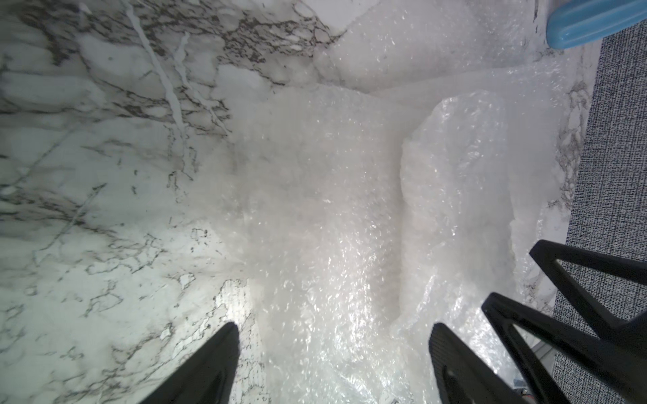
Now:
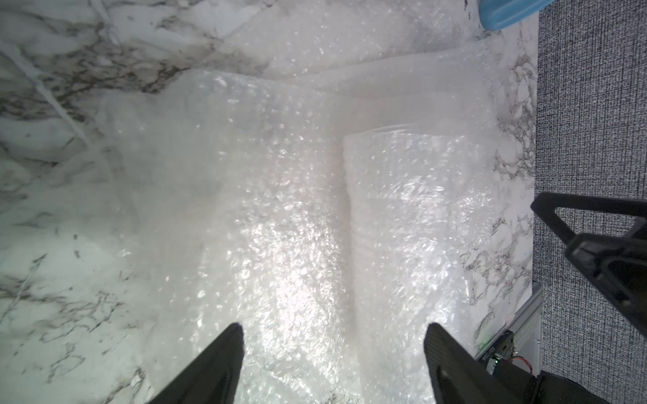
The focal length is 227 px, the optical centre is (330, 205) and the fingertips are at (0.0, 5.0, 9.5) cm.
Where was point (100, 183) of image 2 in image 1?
[168, 122]
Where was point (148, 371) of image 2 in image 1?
[179, 327]
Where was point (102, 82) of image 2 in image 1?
[188, 20]
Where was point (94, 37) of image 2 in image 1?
out of view
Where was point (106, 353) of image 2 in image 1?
[143, 299]
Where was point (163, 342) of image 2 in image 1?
[194, 302]
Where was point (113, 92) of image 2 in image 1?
[195, 32]
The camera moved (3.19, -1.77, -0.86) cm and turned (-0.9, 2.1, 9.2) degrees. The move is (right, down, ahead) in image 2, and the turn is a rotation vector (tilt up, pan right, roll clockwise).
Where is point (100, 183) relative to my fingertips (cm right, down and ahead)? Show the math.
In image 1: (168, 122)
Lens distortion: small
Corrected for the turn = (168, 122) rotated by (0.9, -2.1, -9.2) degrees = (142, 144)
Shift in x = 142 - 100 = 42 px
Pixels from centre = 142 - 330 = -188 px
Depth = (focal length * move right - pixels from centre * move ahead) / shift = (227 * 3.19 - (-188) * (-0.86)) / 42 = (724.13 - 161.68) / 42 = 562.45 / 42 = 13.4 cm
Right of the camera = (x - centre x) * depth / focal length = (100 - 330) * 13.4 / 227 = -13.6 cm
Down from the camera = (y - centre y) * depth / focal length = (183 - 205) * 13.4 / 227 = -1.3 cm
From the fingertips = (right, down, depth) - fingertips = (-13.6, -1.3, 13.4) - (0.0, 5.0, 9.5) = (-13.6, -6.3, 3.9) cm
Between the fingers? no
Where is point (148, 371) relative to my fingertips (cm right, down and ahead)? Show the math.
In image 1: (179, 327)
Lens distortion: small
Corrected for the turn = (179, 327) rotated by (0.9, -2.1, -9.2) degrees = (190, 349)
Shift in x = 190 - 148 = 42 px
Pixels from centre = 190 - 330 = -140 px
Depth = (focal length * move right - pixels from centre * move ahead) / shift = (227 * 3.19 - (-140) * (-0.86)) / 42 = (724.13 - 120.4) / 42 = 603.73 / 42 = 14.4 cm
Right of the camera: about -11.6 cm
Down from the camera: about 9.9 cm
From the fingertips = (right, down, depth) - fingertips = (-11.6, 9.9, 14.4) - (0.0, 5.0, 9.5) = (-11.6, 4.9, 4.9) cm
Between the fingers? no
